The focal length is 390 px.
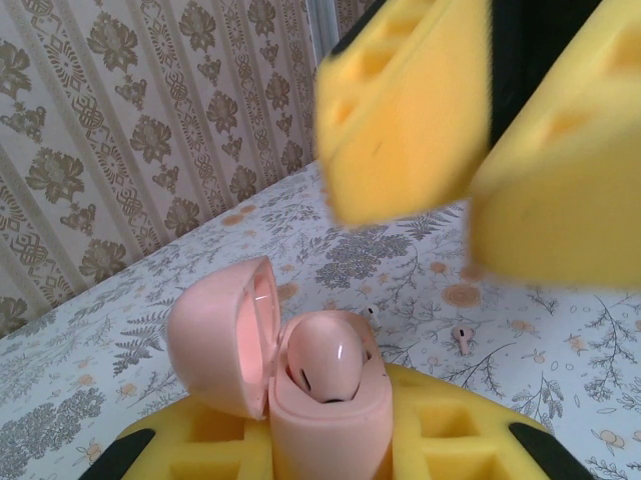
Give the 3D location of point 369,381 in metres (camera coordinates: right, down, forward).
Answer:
(0.007, 0.023, 0.064)

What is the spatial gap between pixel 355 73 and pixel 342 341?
55mm

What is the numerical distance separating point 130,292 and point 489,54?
54.7 centimetres

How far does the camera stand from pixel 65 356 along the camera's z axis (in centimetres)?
43.8

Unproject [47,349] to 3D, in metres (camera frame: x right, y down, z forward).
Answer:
(-0.325, 0.128, 0.454)

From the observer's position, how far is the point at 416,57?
71mm

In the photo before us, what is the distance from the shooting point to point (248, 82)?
711 mm

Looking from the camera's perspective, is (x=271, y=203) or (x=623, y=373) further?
(x=271, y=203)

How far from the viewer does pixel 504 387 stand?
1.046 ft

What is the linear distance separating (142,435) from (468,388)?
0.314 m

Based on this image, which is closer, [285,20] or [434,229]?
[434,229]

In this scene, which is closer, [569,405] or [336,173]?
[336,173]

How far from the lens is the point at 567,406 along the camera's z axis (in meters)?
0.296

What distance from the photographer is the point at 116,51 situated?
531mm

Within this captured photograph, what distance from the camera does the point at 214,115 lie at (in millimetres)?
671

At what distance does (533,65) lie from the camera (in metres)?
0.104

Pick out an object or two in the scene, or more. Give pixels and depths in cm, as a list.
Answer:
- open charging case (333, 432): 5.5 cm
- earbud (323, 369): 6.1 cm

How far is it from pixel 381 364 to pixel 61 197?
57.8 centimetres
